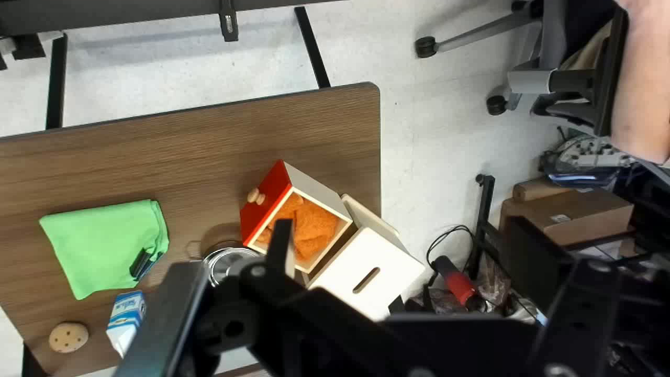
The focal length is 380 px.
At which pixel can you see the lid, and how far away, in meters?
(226, 260), 0.634 meters

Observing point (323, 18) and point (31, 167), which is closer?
point (31, 167)

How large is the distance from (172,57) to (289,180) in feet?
2.52

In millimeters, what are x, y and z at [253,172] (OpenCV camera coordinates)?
(-127, -27, 593)

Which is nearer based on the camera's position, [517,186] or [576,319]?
[576,319]

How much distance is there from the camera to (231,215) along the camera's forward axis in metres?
0.62

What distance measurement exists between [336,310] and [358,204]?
21.14 inches

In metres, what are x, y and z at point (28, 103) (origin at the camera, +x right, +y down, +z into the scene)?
(-0.841, -0.236, 1.053)

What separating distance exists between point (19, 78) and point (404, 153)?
1194mm

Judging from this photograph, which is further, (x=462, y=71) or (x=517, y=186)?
(x=517, y=186)

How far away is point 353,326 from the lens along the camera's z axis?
8.2 cm

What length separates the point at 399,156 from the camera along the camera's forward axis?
1.45 meters

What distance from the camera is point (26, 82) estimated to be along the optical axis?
3.378ft

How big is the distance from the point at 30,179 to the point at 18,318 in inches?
10.21

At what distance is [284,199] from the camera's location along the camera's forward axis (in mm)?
507

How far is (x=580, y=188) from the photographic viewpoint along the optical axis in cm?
163.2

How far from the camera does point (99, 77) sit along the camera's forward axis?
1054mm

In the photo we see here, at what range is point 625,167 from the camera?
1.60 meters
